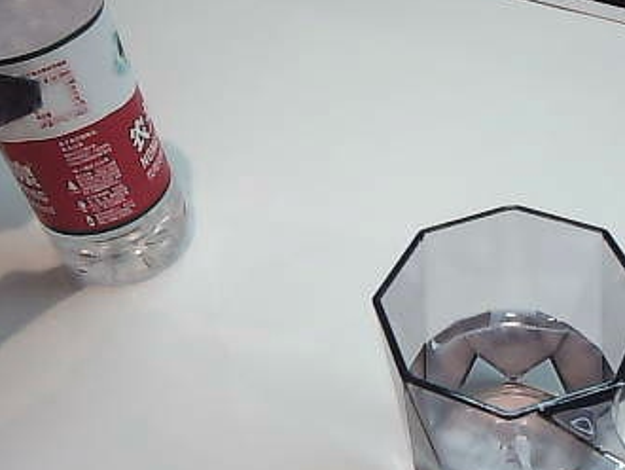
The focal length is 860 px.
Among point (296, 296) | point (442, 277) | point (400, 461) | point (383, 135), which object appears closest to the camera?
point (442, 277)

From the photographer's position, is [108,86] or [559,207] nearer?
[108,86]

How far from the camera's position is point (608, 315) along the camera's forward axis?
264 millimetres

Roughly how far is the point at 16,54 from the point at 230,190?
157mm

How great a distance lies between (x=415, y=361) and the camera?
284 mm

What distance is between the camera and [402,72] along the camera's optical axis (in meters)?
0.516

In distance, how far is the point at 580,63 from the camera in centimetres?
49.6

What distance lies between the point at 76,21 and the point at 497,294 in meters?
0.182

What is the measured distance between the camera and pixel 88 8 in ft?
1.099

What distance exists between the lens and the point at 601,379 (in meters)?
0.279

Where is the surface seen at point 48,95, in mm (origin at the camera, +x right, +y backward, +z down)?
(-99, -341, -52)

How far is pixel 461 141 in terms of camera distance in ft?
1.519

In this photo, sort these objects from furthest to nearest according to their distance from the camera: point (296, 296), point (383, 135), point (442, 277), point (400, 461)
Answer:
point (383, 135)
point (296, 296)
point (400, 461)
point (442, 277)

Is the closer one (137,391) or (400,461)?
(400,461)

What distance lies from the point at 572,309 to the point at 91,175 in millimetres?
207

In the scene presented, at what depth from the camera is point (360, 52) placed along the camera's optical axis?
1.764 ft

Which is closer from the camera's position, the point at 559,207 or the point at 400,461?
the point at 400,461

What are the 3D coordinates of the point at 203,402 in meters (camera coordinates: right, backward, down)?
(-0.046, -0.367, 0.071)

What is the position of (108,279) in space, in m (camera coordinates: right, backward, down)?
(-0.096, -0.423, 0.022)

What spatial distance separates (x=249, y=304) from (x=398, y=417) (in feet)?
0.316

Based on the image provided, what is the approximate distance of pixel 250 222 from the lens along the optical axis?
0.443 meters

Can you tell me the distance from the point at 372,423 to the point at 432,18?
0.998ft

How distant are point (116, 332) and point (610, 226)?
0.775 feet
